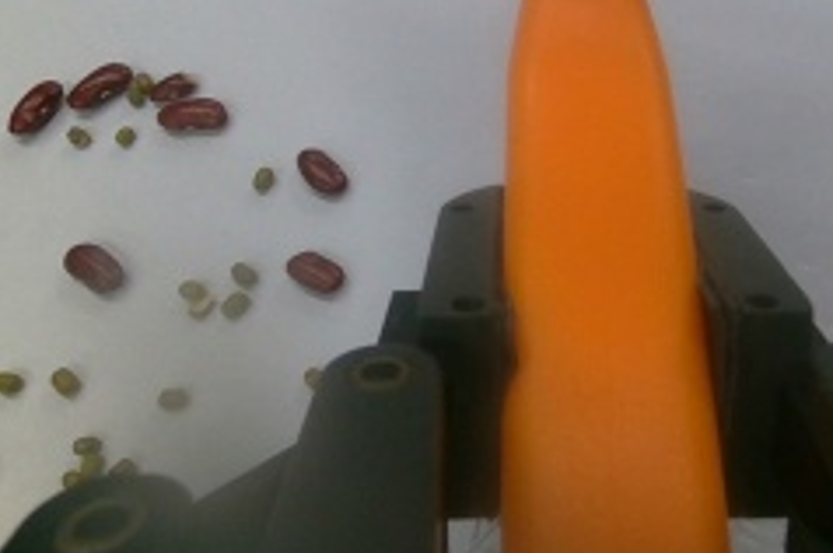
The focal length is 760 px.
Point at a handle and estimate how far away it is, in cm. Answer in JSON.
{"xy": [596, 222], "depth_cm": 8.5}
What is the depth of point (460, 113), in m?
0.178
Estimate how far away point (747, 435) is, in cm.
7.7
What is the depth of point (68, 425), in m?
0.150
